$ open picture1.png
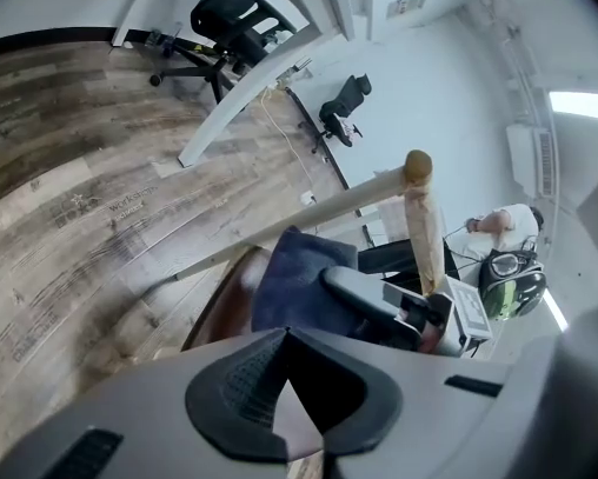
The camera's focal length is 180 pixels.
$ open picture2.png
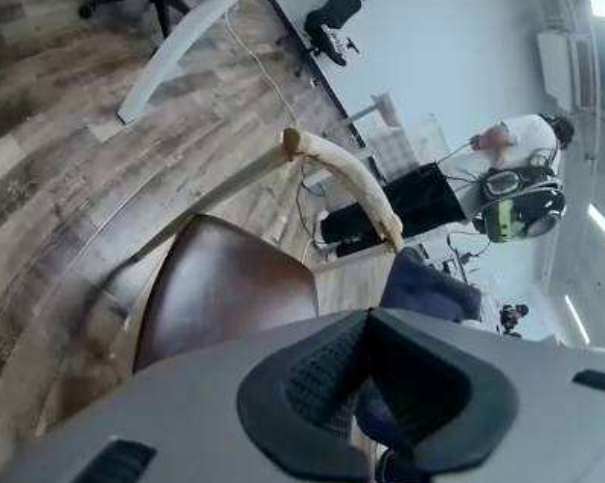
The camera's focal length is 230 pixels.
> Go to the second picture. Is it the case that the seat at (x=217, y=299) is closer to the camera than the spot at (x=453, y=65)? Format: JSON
{"estimate": true}
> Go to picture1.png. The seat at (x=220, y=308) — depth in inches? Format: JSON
{"estimate_in": 8}
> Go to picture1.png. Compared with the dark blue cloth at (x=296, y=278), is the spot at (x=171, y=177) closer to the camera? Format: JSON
{"estimate": false}
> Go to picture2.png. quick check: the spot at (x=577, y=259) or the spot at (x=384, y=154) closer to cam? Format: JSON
{"estimate": "spot at (x=384, y=154)"}
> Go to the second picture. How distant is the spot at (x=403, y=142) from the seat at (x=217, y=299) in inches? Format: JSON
{"estimate_in": 47}
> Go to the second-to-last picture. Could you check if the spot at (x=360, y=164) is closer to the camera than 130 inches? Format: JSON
{"estimate": true}
